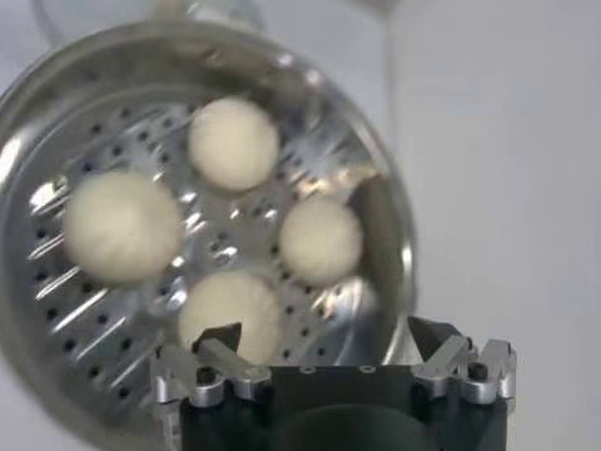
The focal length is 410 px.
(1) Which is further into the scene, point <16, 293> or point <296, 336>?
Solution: point <296, 336>
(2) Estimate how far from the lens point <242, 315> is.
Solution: 27.9 centimeters
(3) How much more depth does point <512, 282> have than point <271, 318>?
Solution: 18.0 centimeters
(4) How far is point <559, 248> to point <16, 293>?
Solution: 48.8 centimeters
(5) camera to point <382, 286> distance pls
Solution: 35.3 centimeters
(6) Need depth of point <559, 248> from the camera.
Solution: 43.5 centimeters
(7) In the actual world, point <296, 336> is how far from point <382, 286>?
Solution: 8.5 centimeters
